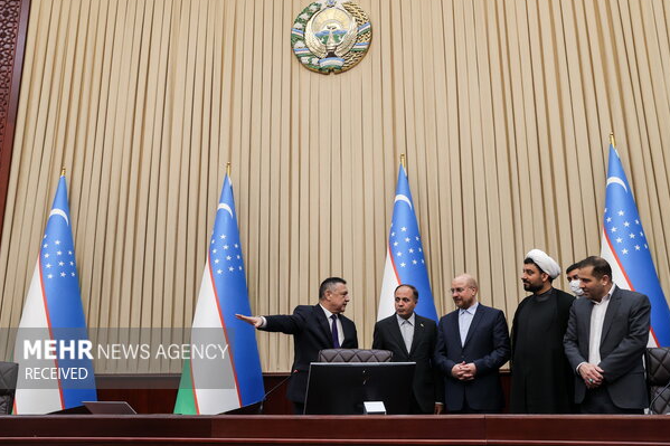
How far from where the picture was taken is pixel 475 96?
16.3 ft

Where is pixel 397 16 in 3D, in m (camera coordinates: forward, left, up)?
(5.29, -0.51, 1.67)

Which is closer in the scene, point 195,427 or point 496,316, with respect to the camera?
point 195,427

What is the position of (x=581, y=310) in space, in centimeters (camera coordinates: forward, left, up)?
(302, -113, -40)

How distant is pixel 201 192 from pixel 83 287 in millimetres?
1139

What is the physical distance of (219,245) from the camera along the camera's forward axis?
4.58 meters

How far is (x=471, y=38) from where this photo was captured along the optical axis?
509 centimetres

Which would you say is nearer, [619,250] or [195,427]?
[195,427]

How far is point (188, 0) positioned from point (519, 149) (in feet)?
9.97

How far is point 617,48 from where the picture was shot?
4818 millimetres

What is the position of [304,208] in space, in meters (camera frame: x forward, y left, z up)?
(4.97, 0.23, 0.11)

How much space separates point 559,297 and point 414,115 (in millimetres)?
2225

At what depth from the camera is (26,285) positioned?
4982 millimetres

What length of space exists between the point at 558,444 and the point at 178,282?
3.77 metres

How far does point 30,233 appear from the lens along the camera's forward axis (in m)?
5.10

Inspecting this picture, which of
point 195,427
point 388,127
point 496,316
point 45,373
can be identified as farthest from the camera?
point 388,127

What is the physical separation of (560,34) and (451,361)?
2859 mm

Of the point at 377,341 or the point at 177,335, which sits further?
the point at 177,335

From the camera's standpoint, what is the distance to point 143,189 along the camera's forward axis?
512 cm

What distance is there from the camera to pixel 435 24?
520cm

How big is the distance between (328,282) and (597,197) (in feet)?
6.85

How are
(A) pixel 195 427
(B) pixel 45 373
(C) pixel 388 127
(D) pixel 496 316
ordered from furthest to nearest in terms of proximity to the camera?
(C) pixel 388 127 → (B) pixel 45 373 → (D) pixel 496 316 → (A) pixel 195 427

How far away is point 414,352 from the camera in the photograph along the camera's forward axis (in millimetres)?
3579
